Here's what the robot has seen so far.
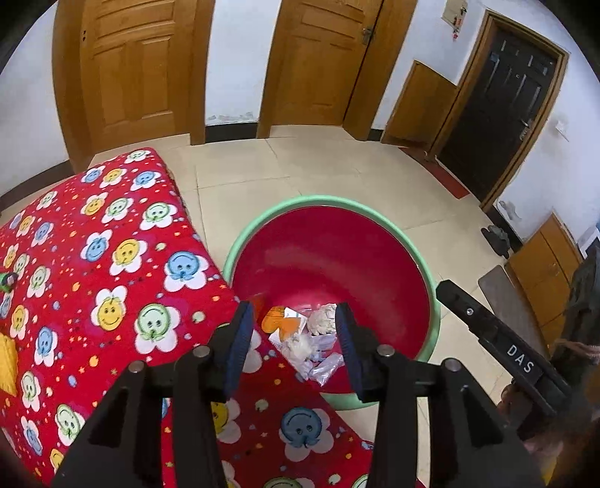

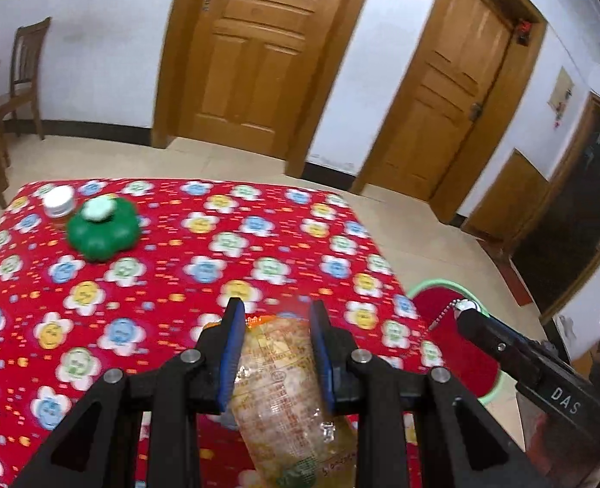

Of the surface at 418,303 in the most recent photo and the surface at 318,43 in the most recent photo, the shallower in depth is the surface at 418,303 in the most recent photo.
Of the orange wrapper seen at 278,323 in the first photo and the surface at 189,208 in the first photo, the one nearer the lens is the orange wrapper seen at 278,323 in the first photo.
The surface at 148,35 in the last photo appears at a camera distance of 3.0 ft.
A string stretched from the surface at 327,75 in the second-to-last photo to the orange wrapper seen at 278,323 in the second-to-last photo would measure 6.0 ft.
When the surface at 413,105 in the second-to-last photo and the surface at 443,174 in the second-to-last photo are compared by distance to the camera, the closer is the surface at 413,105 in the second-to-last photo.
